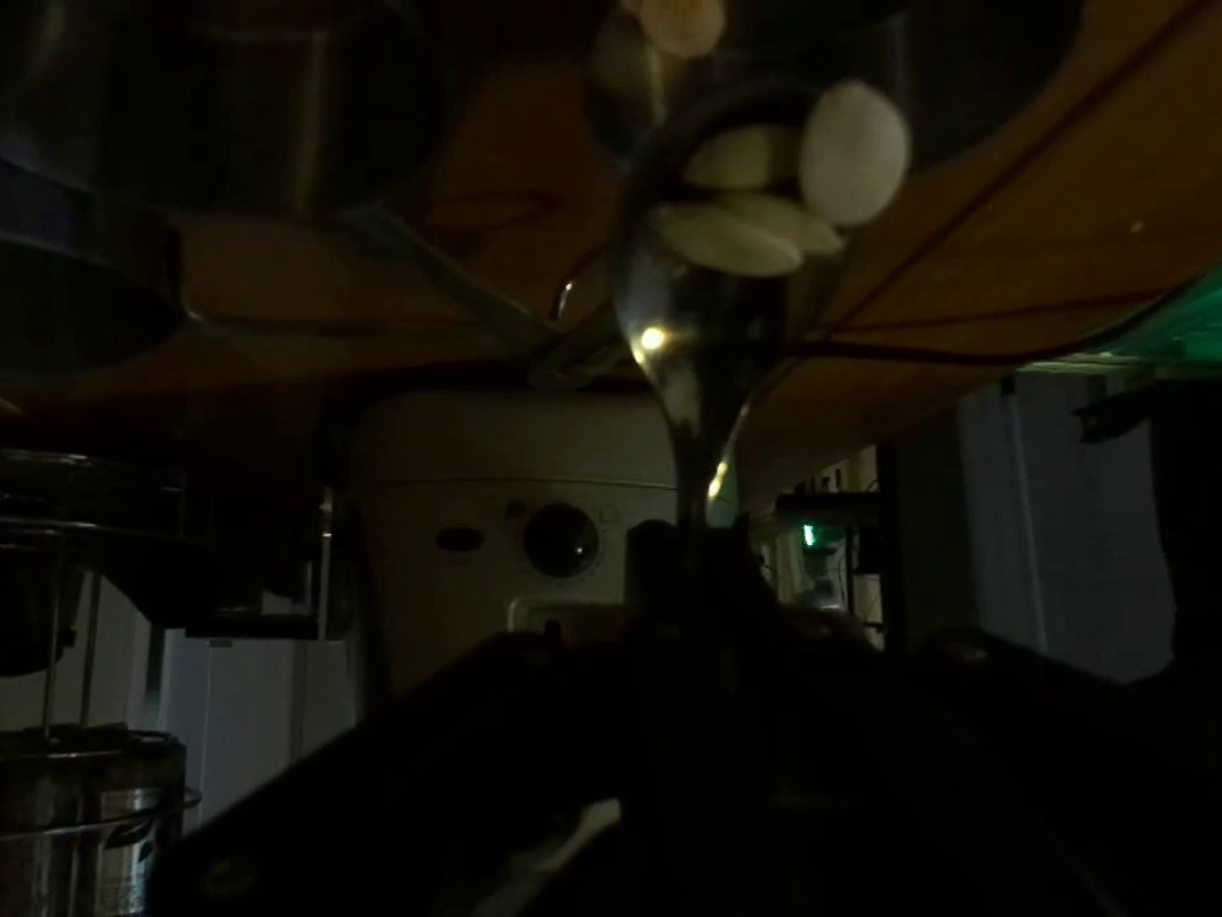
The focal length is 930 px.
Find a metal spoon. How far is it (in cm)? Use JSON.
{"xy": [710, 322], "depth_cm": 13.7}
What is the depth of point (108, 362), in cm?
19.7
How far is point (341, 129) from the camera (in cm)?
14.3
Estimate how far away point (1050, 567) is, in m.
2.02
